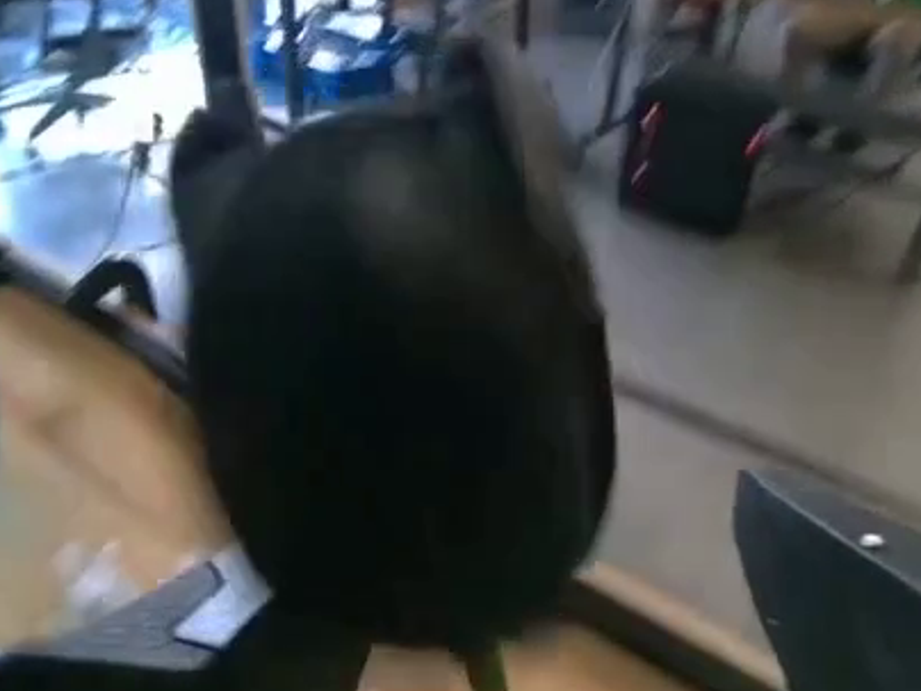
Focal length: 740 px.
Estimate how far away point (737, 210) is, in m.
2.942
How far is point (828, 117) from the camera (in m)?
2.762
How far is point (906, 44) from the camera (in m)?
2.881
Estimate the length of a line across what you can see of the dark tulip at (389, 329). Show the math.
Physical span ≈ 5.3 cm
Edge pixels: (338, 117), (467, 649)
Span in the image = √((467 − 338)² + (649 − 117)²) = 547 px
